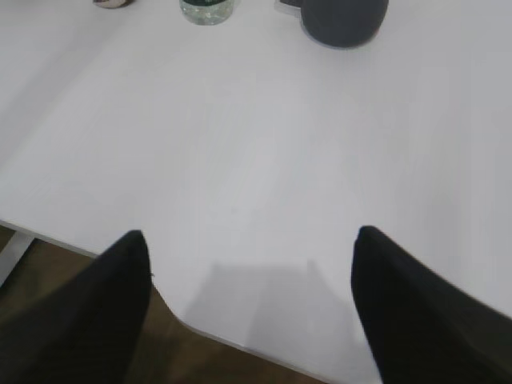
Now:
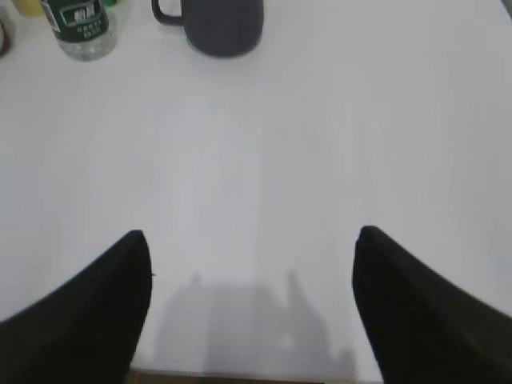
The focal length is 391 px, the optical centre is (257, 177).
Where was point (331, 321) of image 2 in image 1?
hidden
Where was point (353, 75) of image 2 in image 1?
[468, 92]
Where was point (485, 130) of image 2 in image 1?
out of view
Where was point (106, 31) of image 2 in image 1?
[226, 0]
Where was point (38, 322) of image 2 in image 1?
on the gripper
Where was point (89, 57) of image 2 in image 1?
[204, 22]
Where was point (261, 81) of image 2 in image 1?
[366, 78]
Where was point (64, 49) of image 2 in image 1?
[183, 9]
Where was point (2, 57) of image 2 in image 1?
[127, 6]
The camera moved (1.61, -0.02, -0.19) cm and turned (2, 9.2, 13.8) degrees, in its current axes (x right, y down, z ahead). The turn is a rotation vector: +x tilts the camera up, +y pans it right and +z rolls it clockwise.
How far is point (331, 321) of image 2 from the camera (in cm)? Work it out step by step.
Same point in image 1: hidden, so can't triangulate
Depth by eye ≈ 27.1 cm
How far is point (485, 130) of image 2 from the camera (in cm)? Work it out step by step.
Same point in image 1: out of view, so can't triangulate
Depth by eye ≈ 36.2 cm
